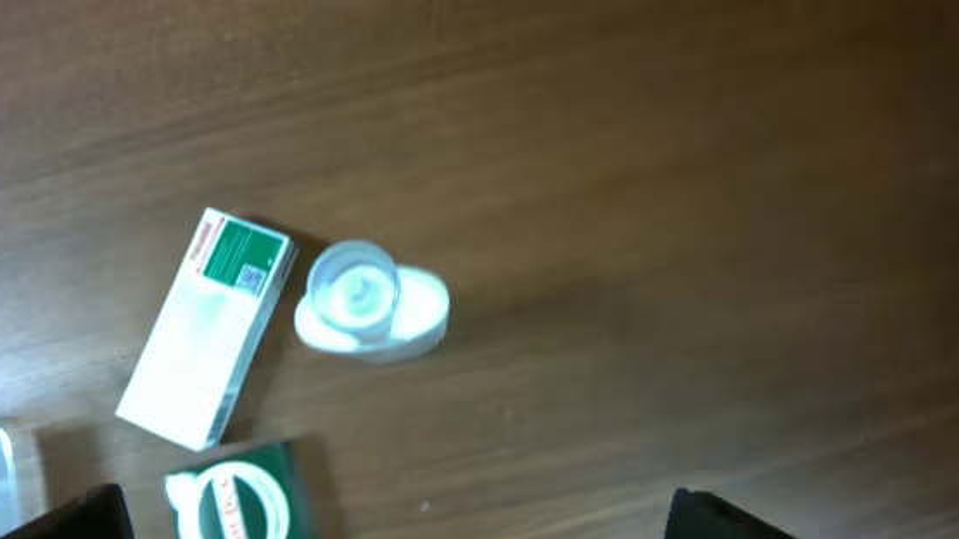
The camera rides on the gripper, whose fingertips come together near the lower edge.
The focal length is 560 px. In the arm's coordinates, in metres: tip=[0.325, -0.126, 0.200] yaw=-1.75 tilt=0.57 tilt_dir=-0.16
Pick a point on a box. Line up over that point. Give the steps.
Box: pixel (239, 258)
Where the gripper would land: (418, 430)
Gap right in the picture: about -0.096 m
Gap up in the picture: about 0.090 m
Picture right, in the arm's axes = (cos(yaw), sin(yaw)) = (cos(-1.75), sin(-1.75)) = (-0.178, -0.984)
Picture up, in the arm's axes = (-sin(yaw), cos(yaw)) = (0.984, -0.178)
Move = gap right * picture right + gap up * picture up = -0.096 * (-0.178, -0.984) + 0.090 * (0.984, -0.178) = (0.106, 0.078) m
Target = tip + move = (0.325, -0.126) + (0.106, 0.078) = (0.431, -0.048) m
Length of the move = sqrt(0.106^2 + 0.078^2) = 0.132 m
Already lined up (within 0.02 m)? 0.132 >= 0.02, so no
